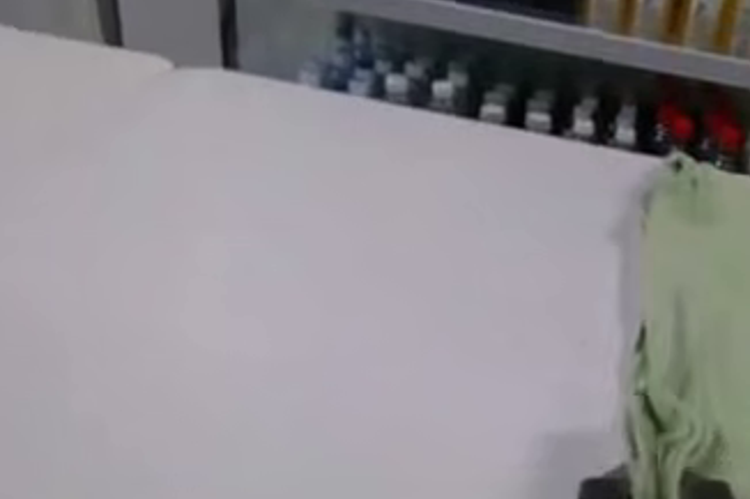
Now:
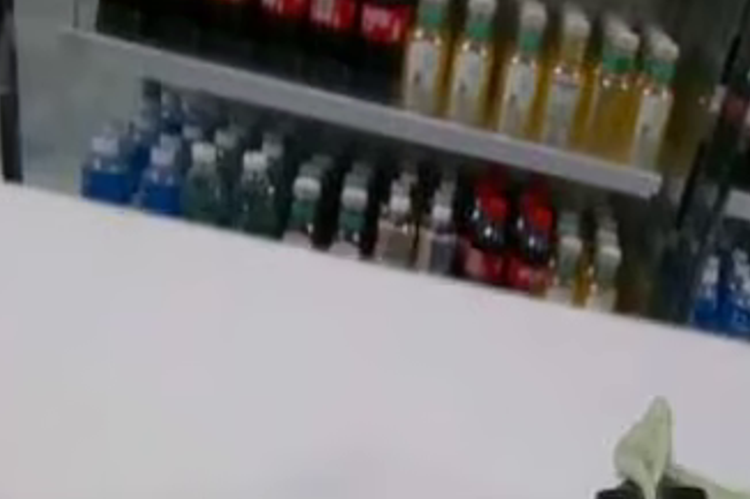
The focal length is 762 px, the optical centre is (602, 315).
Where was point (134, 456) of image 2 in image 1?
[387, 313]
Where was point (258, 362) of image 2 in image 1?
[494, 232]
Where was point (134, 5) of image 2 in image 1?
out of view
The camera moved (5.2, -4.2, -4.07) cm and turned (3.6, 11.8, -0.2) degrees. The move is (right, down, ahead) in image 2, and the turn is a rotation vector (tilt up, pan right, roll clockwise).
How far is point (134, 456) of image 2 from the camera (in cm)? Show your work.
Same point in image 1: (387, 313)
Lens distortion: small
With the camera's turn undone = (387, 313) rotated by (-3.6, -11.8, 0.2) degrees = (204, 362)
Disparity in y = 362 - 456 = -94 px
Pixels from centre = 362 - 315 = 47 px
Depth = (focal length * move down - pixels from centre * move ahead) / disparity = (762 * (-4.2) - 47 * (-4.07)) / (-94) = (-3200.4 - (-191.29)) / (-94) = -3009.11 / (-94) = 32.0 cm
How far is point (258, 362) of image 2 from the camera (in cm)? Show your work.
Same point in image 1: (494, 232)
Lens distortion: small
With the camera's turn undone = (494, 232) rotated by (-3.6, -11.8, 0.2) degrees = (328, 277)
Disparity in y = 277 - 362 = -85 px
Pixels from centre = 277 - 315 = -38 px
Depth = (focal length * move down - pixels from centre * move ahead) / disparity = (762 * (-4.2) - (-38) * (-4.07)) / (-85) = (-3200.4 - 154.66) / (-85) = -3355.06 / (-85) = 39.5 cm
